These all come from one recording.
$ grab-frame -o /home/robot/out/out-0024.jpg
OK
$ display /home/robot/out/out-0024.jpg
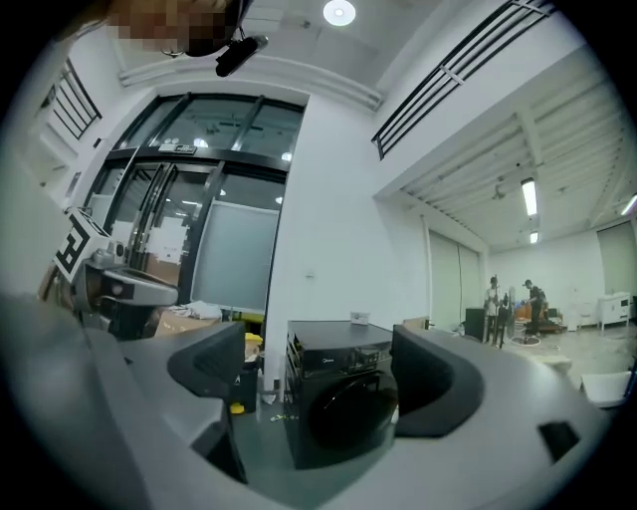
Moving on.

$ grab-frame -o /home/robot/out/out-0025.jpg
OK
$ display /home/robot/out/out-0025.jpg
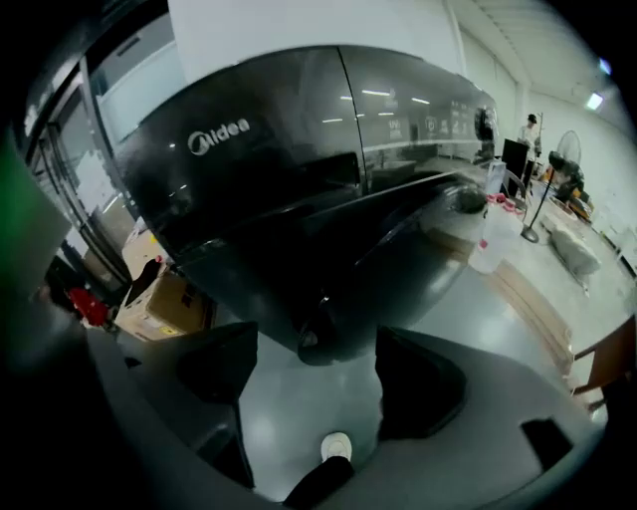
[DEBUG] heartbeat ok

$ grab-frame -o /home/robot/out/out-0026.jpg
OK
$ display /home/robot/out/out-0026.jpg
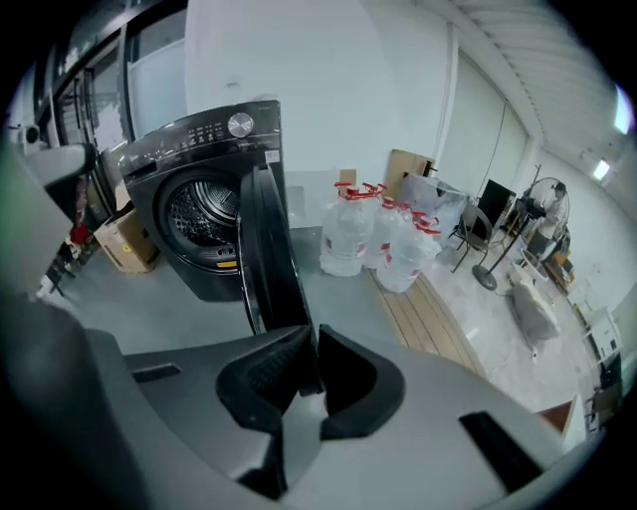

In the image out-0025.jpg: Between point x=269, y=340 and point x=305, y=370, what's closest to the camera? Point x=305, y=370.
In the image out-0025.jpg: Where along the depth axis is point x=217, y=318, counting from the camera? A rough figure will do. About 3 ft from the camera.
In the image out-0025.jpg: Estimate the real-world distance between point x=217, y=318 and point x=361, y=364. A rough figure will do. That's roughly 3 ft.
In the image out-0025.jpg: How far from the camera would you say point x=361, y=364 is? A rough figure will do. 2 ft, roughly.
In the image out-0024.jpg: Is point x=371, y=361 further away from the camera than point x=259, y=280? no
